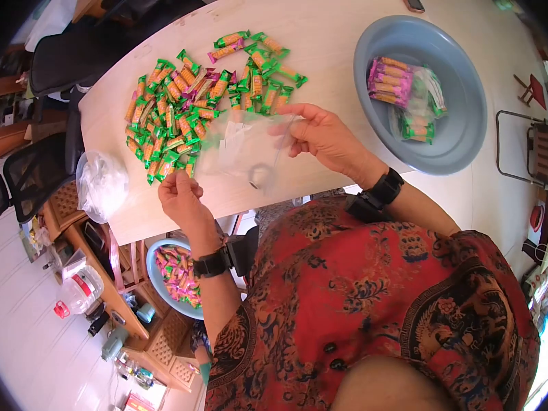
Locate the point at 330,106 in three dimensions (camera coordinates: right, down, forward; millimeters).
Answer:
(128, -228, 433)

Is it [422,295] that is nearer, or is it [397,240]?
[422,295]

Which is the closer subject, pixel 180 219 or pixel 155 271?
pixel 180 219

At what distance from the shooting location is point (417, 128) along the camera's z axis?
0.362m

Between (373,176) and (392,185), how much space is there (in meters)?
0.032

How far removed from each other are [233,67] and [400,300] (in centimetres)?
52.6

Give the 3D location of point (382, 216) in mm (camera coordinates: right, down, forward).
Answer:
(170, 15, 298)

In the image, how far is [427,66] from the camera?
1.059ft

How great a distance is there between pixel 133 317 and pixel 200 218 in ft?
4.368

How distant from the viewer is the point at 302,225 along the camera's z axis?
321 mm

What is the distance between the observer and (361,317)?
0.552ft

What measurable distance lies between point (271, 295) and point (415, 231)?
188 millimetres

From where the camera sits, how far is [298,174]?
19.78 inches

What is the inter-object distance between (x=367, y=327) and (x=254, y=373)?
124mm

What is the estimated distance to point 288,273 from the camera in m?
0.240

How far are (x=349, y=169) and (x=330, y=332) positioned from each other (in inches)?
8.35

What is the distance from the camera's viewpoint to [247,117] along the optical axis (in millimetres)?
303

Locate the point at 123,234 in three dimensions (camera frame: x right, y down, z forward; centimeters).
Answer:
(-51.2, 9.2, 57.5)

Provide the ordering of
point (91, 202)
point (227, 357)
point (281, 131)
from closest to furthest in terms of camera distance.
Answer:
point (227, 357) < point (281, 131) < point (91, 202)

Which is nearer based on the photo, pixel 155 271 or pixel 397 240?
pixel 397 240

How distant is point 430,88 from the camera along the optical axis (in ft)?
1.019

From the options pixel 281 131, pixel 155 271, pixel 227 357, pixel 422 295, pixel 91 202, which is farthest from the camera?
pixel 155 271

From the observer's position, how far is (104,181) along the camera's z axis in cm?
45.3
